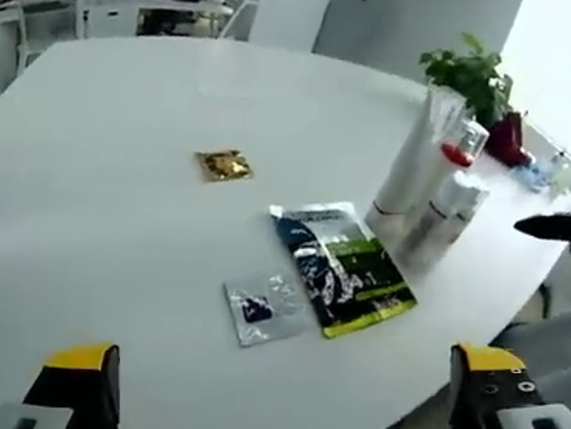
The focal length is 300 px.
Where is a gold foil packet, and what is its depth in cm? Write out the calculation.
Position in the image: (221, 166)
Edge pixels: (202, 166), (249, 164)
Size in pixels = sqrt((249 - 202)**2 + (166 - 164)**2) = 47 px
True size ~ 6.2 cm
Depth = focal length * true size / size in pixels = 300 * 6.2 / 47 = 39.6 cm
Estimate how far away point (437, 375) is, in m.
0.226
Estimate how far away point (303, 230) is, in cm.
32.2
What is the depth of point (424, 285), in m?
0.312
